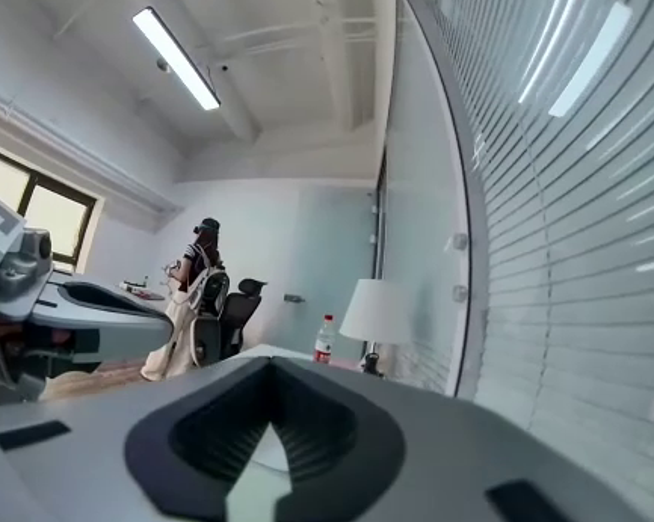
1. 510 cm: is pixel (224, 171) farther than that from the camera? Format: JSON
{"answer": false}
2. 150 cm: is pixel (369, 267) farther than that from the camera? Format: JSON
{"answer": true}
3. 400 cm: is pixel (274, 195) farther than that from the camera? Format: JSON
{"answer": false}
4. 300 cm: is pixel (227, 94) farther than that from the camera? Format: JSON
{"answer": false}
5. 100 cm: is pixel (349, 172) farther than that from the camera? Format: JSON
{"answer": true}
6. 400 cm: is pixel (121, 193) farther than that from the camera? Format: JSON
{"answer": false}
